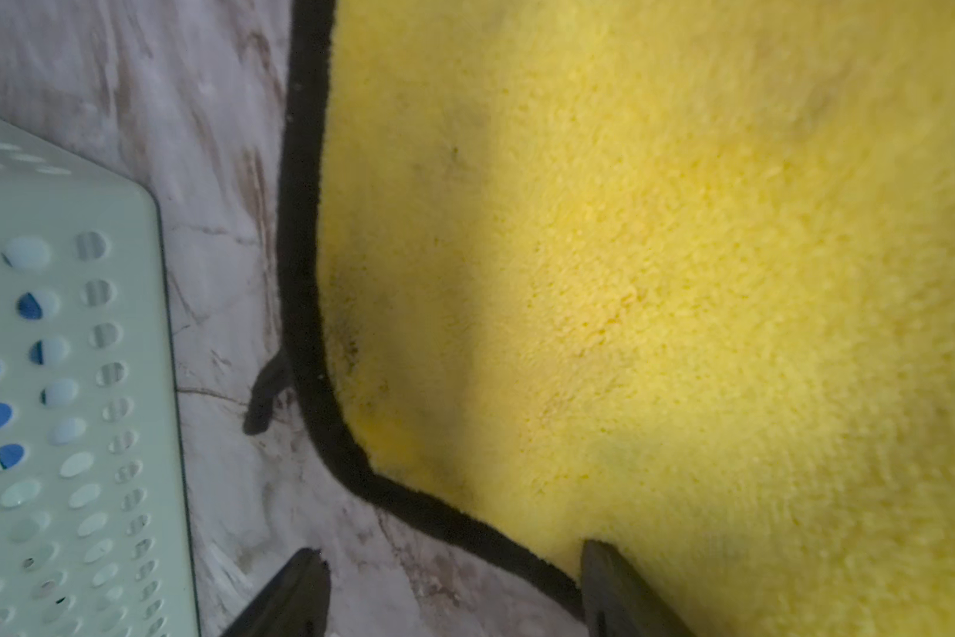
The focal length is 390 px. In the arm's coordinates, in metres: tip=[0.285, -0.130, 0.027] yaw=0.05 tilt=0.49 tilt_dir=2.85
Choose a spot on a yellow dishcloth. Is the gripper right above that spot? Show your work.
Yellow dishcloth: at (671, 213)
Spot straight below the gripper: (484, 513)
Gap right in the picture ~ 0.036 m
Gap up in the picture ~ 0.074 m
Picture right, in the arm's axes = (cos(yaw), sin(yaw)) = (cos(0.05), sin(0.05)) = (0.999, 0.050)
Picture up, in the arm's axes = (-sin(yaw), cos(yaw)) = (-0.050, 0.999)
Move = gap right * picture right + gap up * picture up = 0.036 * (0.999, 0.050) + 0.074 * (-0.050, 0.999) = (0.032, 0.076) m
New position = tip + move = (0.285, -0.130) + (0.032, 0.076) = (0.317, -0.054) m
Distance to move = sqrt(0.032**2 + 0.076**2) = 0.082 m
Lined up (within 0.02 m)? 0.082 >= 0.02, so no
